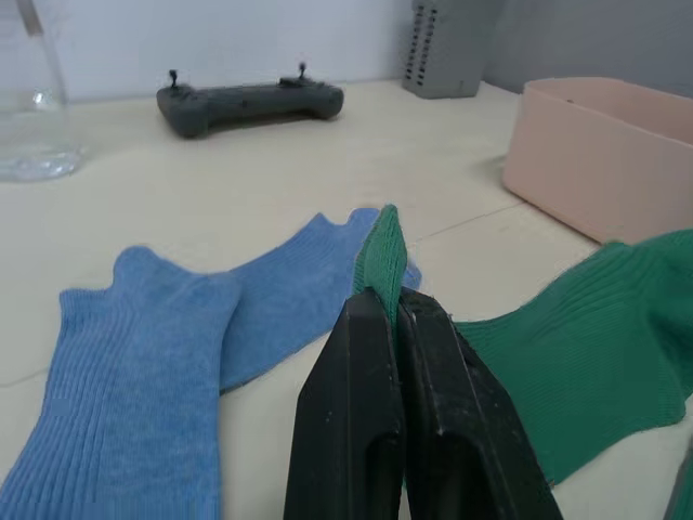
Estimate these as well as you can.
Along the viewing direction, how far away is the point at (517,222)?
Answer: 37.8 cm.
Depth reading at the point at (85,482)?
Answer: 14.9 cm.
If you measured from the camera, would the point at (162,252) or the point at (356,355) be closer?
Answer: The point at (356,355).
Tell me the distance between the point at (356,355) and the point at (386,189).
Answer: 34.8 cm.
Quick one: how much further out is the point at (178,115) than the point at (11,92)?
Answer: 10.7 cm.
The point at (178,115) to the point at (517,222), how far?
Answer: 34.7 cm.
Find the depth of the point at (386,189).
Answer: 40.3 cm.
